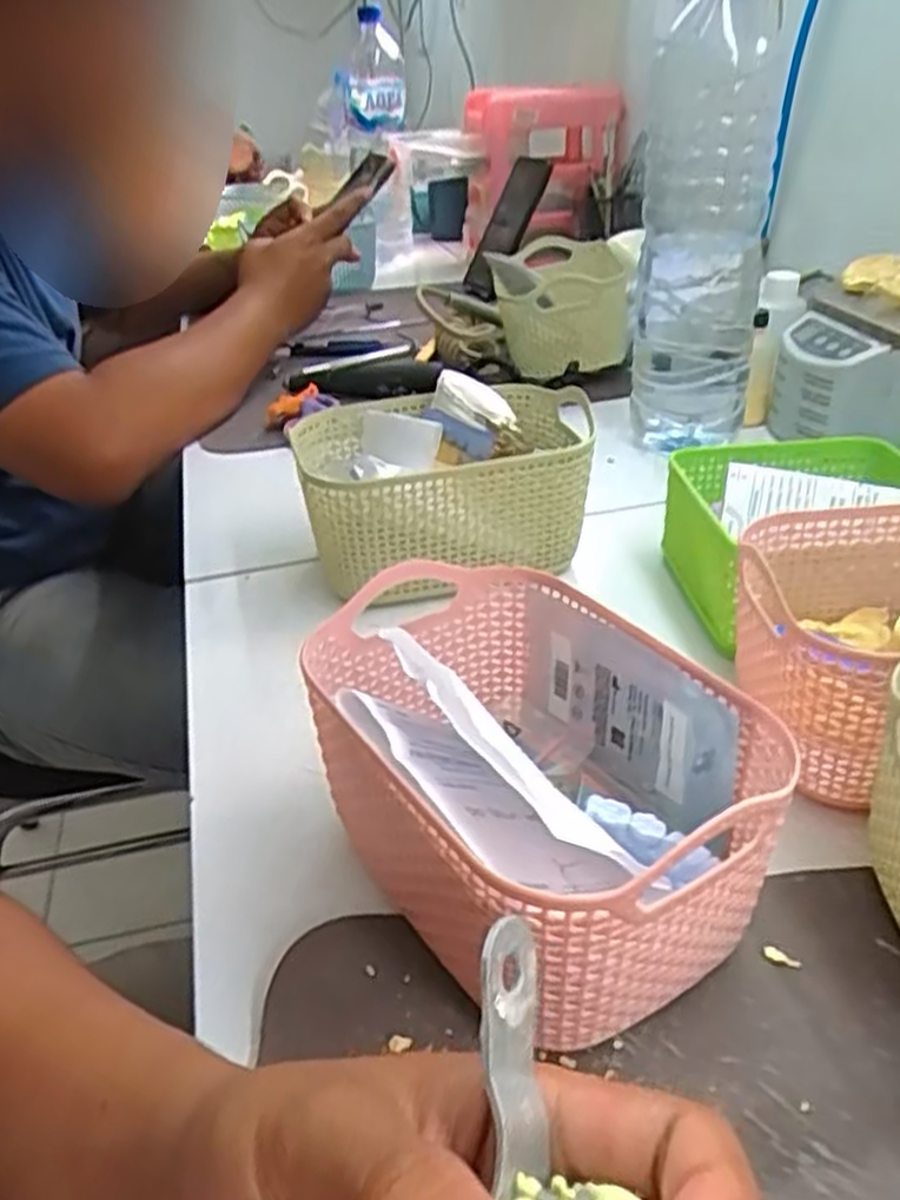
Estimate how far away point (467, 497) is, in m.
0.501
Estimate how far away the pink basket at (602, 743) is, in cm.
32.7
